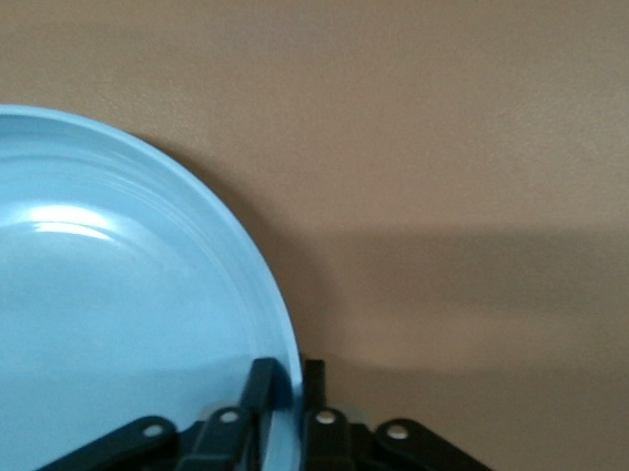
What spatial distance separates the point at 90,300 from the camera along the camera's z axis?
0.524ft

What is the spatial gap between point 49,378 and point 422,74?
179 mm

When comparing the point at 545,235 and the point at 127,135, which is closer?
the point at 127,135

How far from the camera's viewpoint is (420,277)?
0.528 ft

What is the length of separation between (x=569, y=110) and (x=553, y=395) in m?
0.108

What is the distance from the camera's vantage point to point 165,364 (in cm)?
16.1

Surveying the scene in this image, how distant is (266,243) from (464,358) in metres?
0.087

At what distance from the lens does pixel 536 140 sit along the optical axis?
155 millimetres

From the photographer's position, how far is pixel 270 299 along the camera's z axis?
146 millimetres

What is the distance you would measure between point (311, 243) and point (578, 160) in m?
0.103

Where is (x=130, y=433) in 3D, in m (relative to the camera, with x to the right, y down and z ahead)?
(-0.047, 0.051, 0.110)

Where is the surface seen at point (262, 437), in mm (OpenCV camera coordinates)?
(-17, 65, 138)

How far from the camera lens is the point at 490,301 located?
0.161 meters

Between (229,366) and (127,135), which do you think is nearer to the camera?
(127,135)

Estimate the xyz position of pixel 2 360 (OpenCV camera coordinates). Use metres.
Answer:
(-0.118, 0.047, 0.162)

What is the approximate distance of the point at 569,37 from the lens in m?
0.151

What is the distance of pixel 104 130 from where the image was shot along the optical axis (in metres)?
0.130

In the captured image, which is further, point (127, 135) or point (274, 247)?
point (274, 247)

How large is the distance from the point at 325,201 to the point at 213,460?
94 millimetres

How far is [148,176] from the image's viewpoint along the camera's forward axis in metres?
0.145

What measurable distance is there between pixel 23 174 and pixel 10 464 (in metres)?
0.111
